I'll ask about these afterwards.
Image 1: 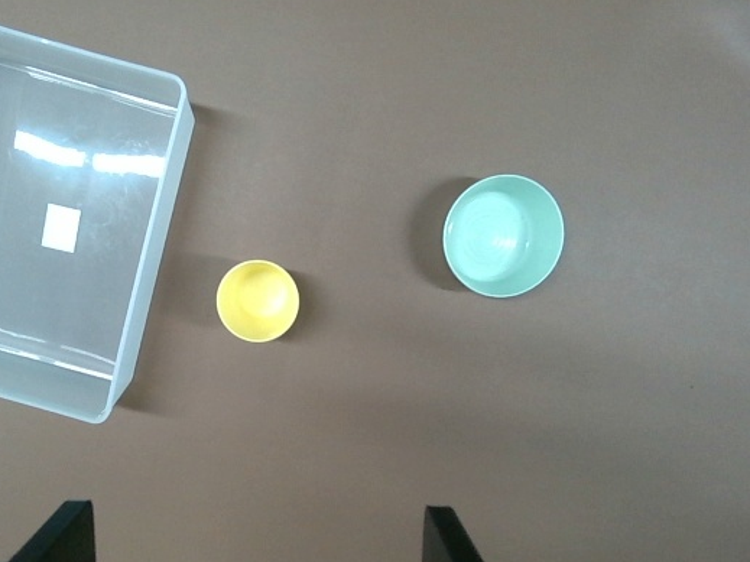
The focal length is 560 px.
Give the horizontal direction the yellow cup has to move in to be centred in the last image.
Right

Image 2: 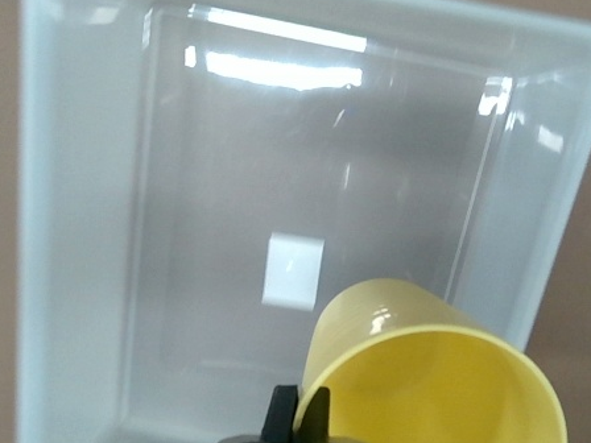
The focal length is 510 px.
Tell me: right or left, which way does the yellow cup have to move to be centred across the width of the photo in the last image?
Left

